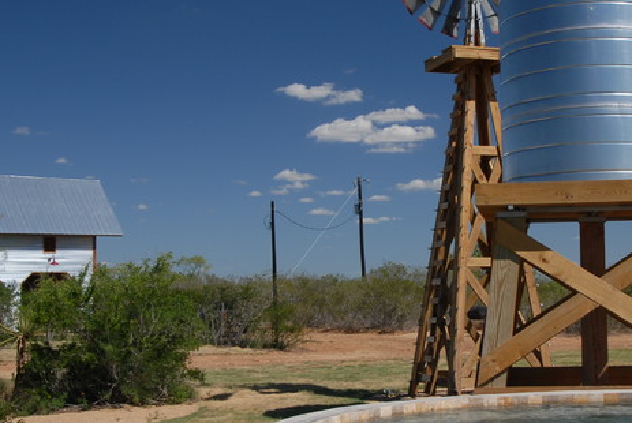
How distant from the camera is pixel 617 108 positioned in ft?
33.3

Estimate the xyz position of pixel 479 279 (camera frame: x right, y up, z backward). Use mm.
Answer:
(2482, -1021, -13992)

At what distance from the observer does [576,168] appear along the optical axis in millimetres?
10261

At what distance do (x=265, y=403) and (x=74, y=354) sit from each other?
327cm

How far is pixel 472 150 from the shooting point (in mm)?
12686

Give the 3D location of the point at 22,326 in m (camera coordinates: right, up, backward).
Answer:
(-4.74, -1.89, -15.90)

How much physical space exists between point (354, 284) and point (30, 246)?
1275cm

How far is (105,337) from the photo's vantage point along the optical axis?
15540 millimetres

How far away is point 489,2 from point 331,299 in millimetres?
24896

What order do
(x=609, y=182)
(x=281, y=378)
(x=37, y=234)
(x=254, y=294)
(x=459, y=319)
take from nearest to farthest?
1. (x=609, y=182)
2. (x=459, y=319)
3. (x=281, y=378)
4. (x=254, y=294)
5. (x=37, y=234)

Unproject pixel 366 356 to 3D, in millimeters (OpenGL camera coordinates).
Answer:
(1331, -3784, -24338)

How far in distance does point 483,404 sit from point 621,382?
9.56 feet

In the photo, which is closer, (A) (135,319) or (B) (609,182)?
(B) (609,182)

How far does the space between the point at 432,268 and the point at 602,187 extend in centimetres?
385

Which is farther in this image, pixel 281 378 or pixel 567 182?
pixel 281 378

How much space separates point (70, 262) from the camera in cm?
3838

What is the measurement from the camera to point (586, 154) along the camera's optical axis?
1021 centimetres

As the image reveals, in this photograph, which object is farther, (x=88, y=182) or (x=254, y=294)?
(x=88, y=182)

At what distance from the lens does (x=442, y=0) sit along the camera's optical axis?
45.1ft

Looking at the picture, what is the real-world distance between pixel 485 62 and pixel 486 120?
2.71ft

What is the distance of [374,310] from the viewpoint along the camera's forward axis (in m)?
37.1

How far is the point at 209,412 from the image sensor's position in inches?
551

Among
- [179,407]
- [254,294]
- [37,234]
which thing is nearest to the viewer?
[179,407]
